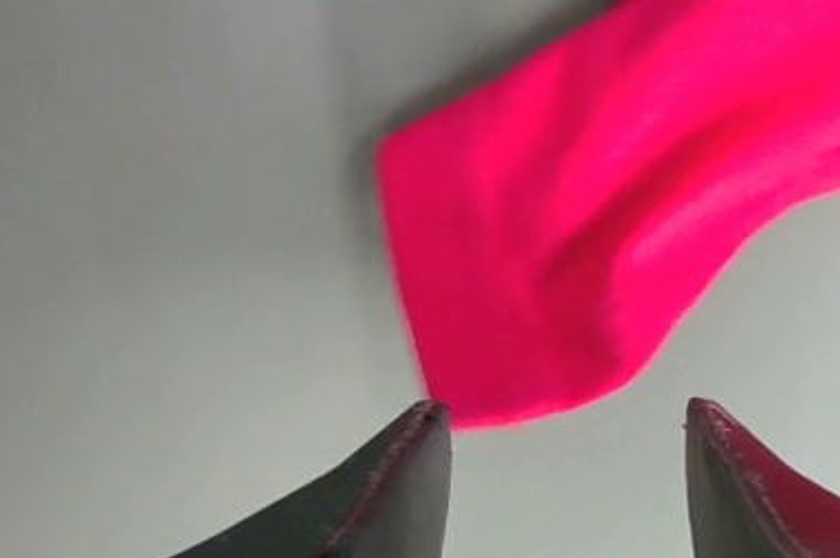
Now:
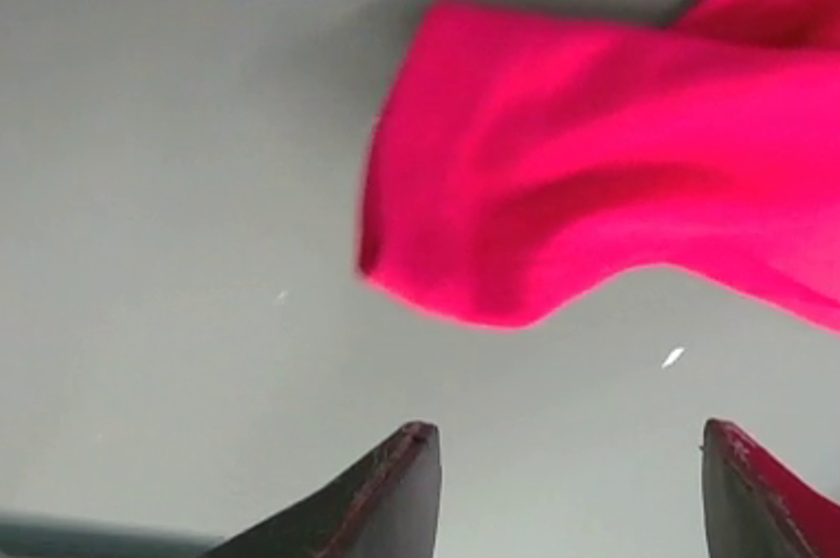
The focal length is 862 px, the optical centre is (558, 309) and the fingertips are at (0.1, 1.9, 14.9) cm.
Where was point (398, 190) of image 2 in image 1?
[439, 323]
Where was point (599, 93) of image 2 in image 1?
[575, 110]
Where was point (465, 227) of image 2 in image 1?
[527, 315]
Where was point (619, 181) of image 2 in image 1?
[660, 175]
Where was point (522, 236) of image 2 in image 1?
[592, 286]
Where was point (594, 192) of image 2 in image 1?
[640, 201]
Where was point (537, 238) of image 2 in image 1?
[605, 280]
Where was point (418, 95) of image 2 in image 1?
[415, 225]
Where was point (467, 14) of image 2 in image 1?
[415, 127]
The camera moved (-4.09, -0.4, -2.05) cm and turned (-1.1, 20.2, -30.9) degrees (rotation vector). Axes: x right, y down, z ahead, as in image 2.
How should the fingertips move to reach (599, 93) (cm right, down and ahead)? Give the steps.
Match in image 1: (575, 110)
Lens distortion: small
With the camera's turn undone = (575, 110) rotated by (1.1, -20.2, 30.9) degrees = (387, 42)
Disparity in x = 387 - 599 = -212 px
Pixels from centre = 387 - 558 = -171 px
Depth = (focal length * move right - pixels from centre * move ahead) / disparity = (862 * (-4.09) - (-171) * (-2.05)) / (-212) = (-3525.58 - 350.55) / (-212) = -3876.13 / (-212) = 18.3 cm
Right of the camera = (x - centre x) * depth / focal length = (599 - 558) * 18.3 / 862 = 0.9 cm
Down from the camera = (y - centre y) * depth / focal length = (93 - 309) * 18.3 / 862 = -4.6 cm
Offset = (right, down, depth) - fingertips = (0.9, -4.6, 18.3) - (0.1, 1.9, 14.9) = (0.8, -6.5, 3.4) cm
Would the fingertips close on that exact spot? no
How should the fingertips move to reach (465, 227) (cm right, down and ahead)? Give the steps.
Match in image 1: (527, 315)
Lens distortion: small
With the camera's turn undone = (527, 315) rotated by (1.1, -20.2, 30.9) degrees = (227, 196)
Disparity in x = 227 - 465 = -238 px
Pixels from centre = 227 - 558 = -331 px
Depth = (focal length * move right - pixels from centre * move ahead) / disparity = (862 * (-4.09) - (-331) * (-2.05)) / (-238) = (-3525.58 - 678.55) / (-238) = -4204.13 / (-238) = 17.7 cm
Right of the camera = (x - centre x) * depth / focal length = (465 - 558) * 17.7 / 862 = -1.9 cm
Down from the camera = (y - centre y) * depth / focal length = (227 - 309) * 17.7 / 862 = -1.7 cm
Offset = (right, down, depth) - fingertips = (-1.9, -1.7, 17.7) - (0.1, 1.9, 14.9) = (-2.0, -3.6, 2.8) cm
Would the fingertips close on that exact spot? no
